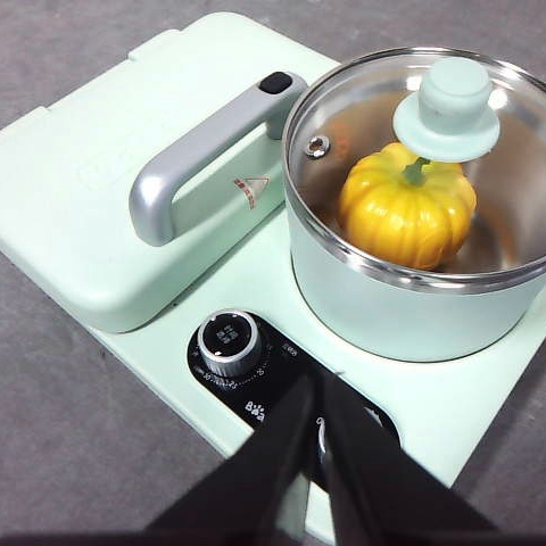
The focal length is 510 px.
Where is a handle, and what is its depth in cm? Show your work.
Location: (267, 101)
Edge pixels: (134, 225), (294, 74)
Span in the image = √((294 - 134)² + (225 - 74)²) = 220 px
Real span ≈ 13.6 cm
Distance from the camera = focal length · real span / span in the image = 510 · 13.6 / 220 = 31.5 cm
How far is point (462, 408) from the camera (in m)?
0.278
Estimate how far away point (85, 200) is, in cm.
31.3
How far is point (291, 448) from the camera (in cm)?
8.7
